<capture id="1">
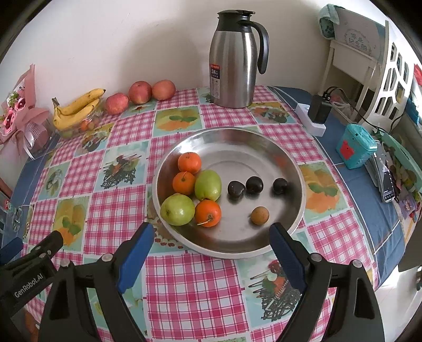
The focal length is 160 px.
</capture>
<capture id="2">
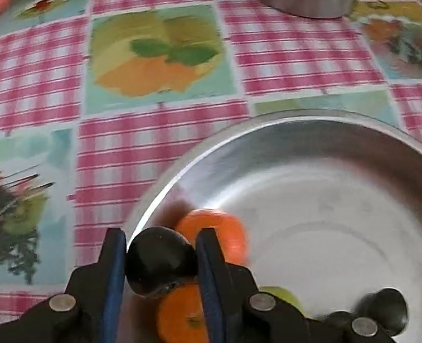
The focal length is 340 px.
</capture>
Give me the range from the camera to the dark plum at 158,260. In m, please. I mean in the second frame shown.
about 0.117 m
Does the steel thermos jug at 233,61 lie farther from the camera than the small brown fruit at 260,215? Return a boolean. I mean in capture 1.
true
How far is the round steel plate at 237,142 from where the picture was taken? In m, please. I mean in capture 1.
about 0.308 m
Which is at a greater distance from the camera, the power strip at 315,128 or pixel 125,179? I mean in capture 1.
the power strip at 315,128
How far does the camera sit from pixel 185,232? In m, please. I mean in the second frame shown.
about 0.174 m
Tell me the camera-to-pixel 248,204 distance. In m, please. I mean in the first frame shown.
about 0.247 m
